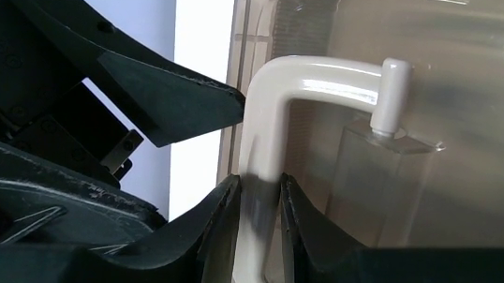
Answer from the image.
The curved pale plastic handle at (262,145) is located two centimetres from the end effector's fingertips.
